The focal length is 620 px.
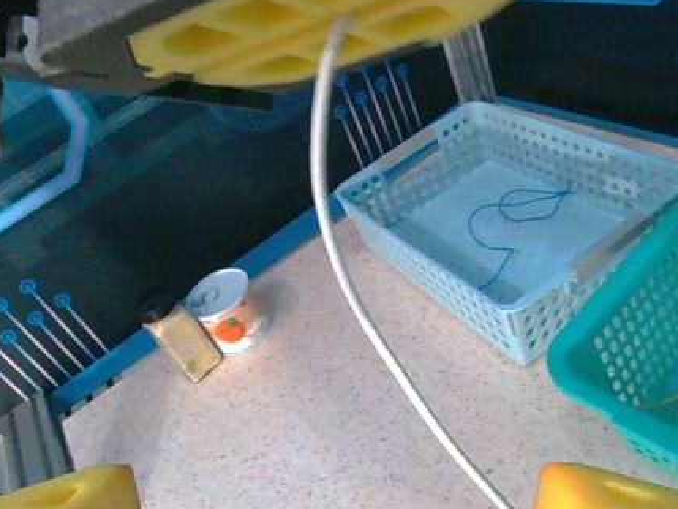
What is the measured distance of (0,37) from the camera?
91mm

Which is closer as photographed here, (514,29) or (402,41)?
(402,41)

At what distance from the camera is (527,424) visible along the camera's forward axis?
1.592 feet

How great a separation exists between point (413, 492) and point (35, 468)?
42.5cm

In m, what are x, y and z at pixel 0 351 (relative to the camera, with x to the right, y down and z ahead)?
(-0.398, 0.115, 0.714)

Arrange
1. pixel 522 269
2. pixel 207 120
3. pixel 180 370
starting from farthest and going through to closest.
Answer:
1. pixel 207 120
2. pixel 180 370
3. pixel 522 269

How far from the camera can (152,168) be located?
731mm

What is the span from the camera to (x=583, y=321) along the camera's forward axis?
0.408m

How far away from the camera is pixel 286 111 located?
79.6 cm

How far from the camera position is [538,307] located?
48.3 cm

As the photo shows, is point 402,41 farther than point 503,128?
No

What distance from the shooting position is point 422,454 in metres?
0.497

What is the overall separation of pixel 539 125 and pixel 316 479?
0.417 meters

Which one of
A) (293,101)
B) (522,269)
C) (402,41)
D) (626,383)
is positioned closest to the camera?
(402,41)

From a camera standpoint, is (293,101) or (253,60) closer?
(253,60)

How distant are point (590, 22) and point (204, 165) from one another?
480 millimetres

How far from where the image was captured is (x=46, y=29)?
0.078 m

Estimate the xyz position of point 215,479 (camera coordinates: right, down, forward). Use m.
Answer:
(-0.112, 0.204, 0.553)

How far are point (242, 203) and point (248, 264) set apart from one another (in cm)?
8.1

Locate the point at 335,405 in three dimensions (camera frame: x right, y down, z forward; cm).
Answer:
(-0.3, 13.9, 56.9)

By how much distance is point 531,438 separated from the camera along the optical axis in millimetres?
474

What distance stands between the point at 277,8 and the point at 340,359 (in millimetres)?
550

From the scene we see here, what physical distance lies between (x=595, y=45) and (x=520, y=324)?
0.410 m
